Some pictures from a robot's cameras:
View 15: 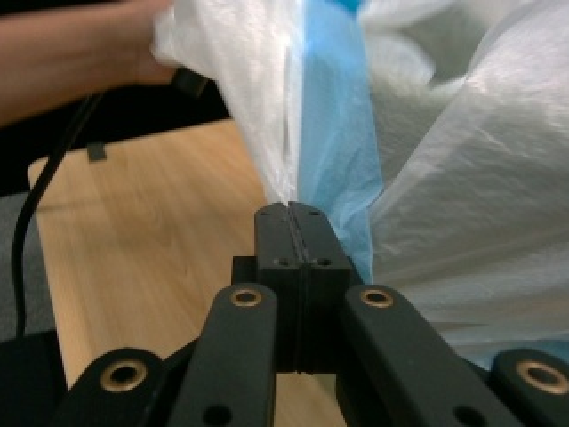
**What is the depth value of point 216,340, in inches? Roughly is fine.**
Approx. 2 inches.

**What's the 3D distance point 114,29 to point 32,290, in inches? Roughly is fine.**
Approx. 43 inches.

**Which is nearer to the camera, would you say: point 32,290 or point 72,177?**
Point 72,177.

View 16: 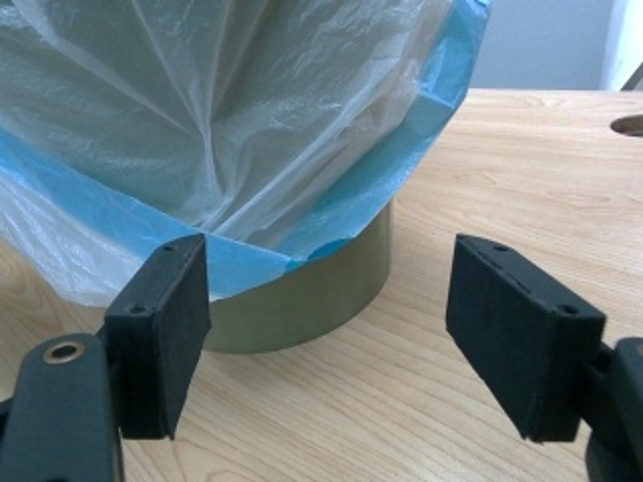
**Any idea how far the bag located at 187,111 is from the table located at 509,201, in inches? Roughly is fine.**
Approx. 10 inches.

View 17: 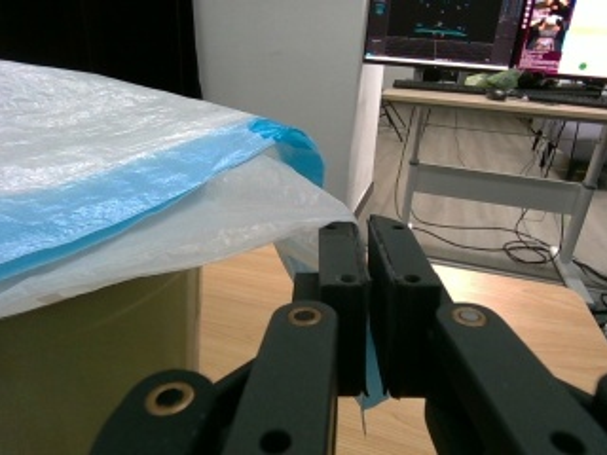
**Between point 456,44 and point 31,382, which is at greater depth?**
Point 456,44.

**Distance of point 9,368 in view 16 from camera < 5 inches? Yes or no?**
No.

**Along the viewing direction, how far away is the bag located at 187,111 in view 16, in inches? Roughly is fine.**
Approx. 6 inches.

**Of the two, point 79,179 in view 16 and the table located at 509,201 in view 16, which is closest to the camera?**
Point 79,179 in view 16.

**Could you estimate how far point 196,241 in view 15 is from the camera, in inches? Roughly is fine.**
Approx. 14 inches.

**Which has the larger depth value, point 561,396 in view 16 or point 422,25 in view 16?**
Point 422,25 in view 16.

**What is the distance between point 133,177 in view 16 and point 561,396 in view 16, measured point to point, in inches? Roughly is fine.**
Approx. 6 inches.

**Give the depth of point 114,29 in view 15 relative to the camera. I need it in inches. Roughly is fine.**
Approx. 10 inches.

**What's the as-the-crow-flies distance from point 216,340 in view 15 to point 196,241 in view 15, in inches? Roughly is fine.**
Approx. 12 inches.

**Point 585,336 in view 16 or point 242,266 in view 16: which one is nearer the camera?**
Point 585,336 in view 16.

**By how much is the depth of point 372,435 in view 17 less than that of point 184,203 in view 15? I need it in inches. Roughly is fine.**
3 inches.

